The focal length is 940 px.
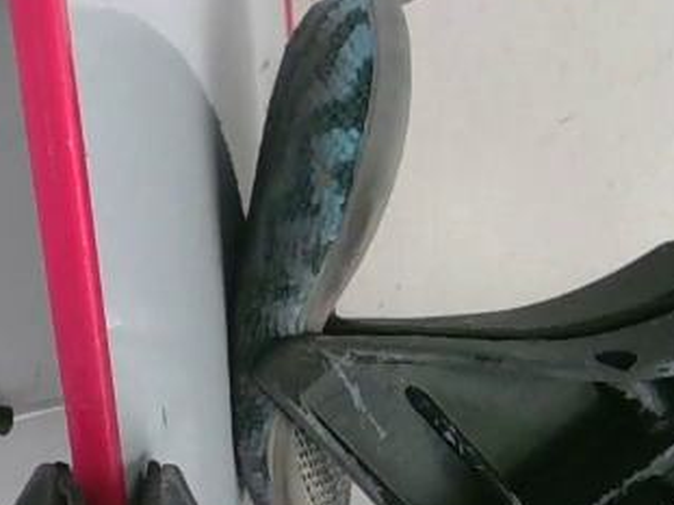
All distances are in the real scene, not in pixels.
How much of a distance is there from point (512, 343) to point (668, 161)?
378 millimetres

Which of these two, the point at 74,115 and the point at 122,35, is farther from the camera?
the point at 122,35

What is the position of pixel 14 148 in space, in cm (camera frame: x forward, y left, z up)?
(31.8, 11.2, 3.7)

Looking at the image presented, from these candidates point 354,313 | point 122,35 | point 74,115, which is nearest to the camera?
point 74,115

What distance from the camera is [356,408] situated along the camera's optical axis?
0.209m

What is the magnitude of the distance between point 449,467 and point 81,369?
12.9cm

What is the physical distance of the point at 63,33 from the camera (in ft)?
0.330

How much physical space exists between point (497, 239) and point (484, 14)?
10.4cm

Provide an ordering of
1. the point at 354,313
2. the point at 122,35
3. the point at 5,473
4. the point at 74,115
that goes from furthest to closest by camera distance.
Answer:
1. the point at 354,313
2. the point at 5,473
3. the point at 122,35
4. the point at 74,115

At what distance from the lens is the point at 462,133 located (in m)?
0.463

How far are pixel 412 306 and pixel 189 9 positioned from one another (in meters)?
0.283

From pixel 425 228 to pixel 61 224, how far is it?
0.357m

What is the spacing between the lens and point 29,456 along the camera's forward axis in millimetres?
330

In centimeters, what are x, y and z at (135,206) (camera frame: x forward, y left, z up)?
(13.2, 2.9, 0.7)

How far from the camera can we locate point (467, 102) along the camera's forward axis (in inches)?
18.19

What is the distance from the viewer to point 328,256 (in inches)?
7.94

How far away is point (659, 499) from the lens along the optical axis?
217mm

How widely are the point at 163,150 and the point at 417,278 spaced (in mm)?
306

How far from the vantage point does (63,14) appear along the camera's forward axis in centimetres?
10.1

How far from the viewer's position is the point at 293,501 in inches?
8.98

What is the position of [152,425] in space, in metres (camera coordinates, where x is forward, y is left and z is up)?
(0.134, 0.027, -0.025)

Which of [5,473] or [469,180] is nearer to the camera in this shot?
[5,473]

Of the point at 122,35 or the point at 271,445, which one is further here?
the point at 271,445
